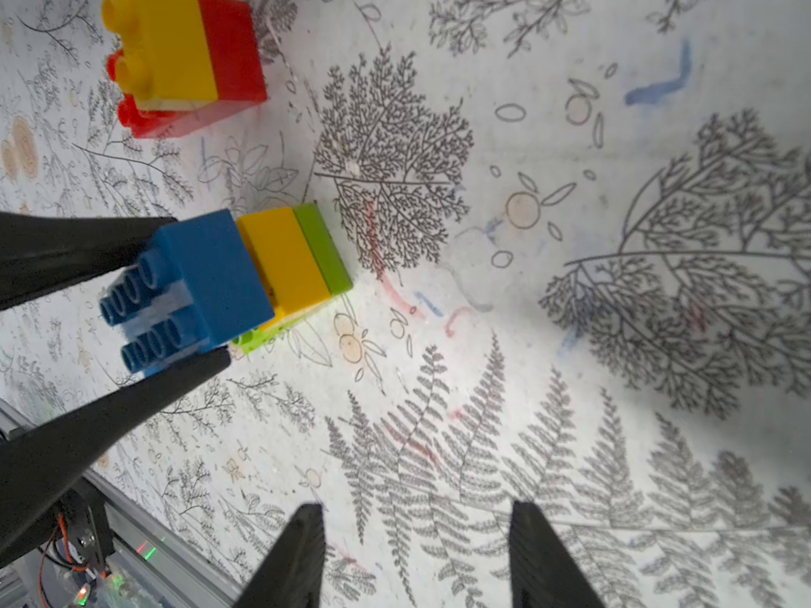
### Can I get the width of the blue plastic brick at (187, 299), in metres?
That'd be about 0.031m.

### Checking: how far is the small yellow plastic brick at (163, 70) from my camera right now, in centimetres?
I'd say 14.0cm.

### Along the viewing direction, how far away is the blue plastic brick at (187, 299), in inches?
Roughly 4.8in.

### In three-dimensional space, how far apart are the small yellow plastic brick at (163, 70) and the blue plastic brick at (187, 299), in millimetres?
Estimated: 66mm.

